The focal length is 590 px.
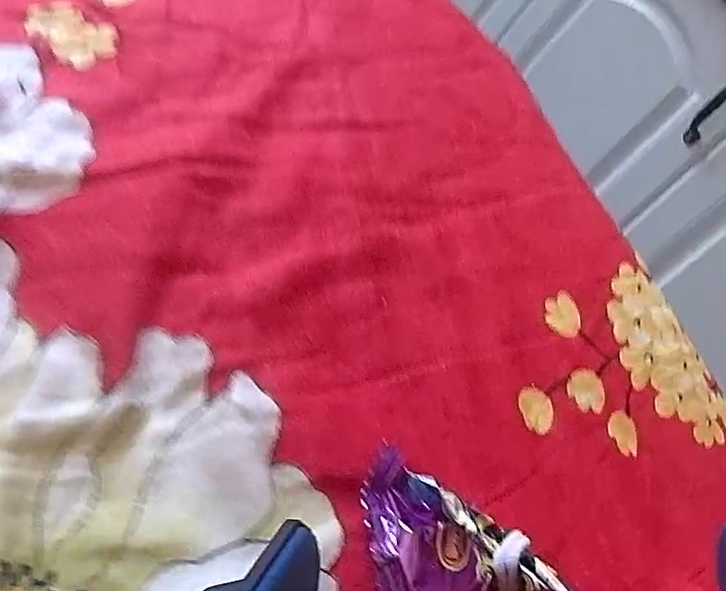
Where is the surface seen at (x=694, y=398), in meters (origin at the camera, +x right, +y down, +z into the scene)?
(0.137, 0.041, 0.213)

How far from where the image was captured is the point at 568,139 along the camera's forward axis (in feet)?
2.573

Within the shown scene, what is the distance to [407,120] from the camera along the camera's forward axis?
0.827 ft

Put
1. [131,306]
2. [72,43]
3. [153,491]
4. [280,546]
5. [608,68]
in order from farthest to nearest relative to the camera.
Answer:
[608,68] > [72,43] > [131,306] > [153,491] > [280,546]

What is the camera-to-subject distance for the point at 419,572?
0.126 m

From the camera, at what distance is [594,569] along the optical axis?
160 millimetres

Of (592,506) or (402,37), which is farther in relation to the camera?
(402,37)

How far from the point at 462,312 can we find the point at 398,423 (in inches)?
2.10

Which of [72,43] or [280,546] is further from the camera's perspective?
[72,43]

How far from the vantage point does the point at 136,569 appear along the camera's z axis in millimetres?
111

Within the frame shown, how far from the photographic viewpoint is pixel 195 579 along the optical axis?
0.377ft

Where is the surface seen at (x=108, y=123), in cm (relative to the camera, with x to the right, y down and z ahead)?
(-8.8, -5.9, 18.0)

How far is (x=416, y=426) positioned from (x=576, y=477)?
61 millimetres

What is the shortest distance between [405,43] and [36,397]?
9.72 inches

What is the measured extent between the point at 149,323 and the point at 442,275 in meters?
0.104

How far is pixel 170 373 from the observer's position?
0.467 ft

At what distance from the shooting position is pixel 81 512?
11.3cm

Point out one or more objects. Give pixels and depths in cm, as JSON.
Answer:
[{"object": "purple wrapper", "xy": [472, 575], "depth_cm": 12.4}]
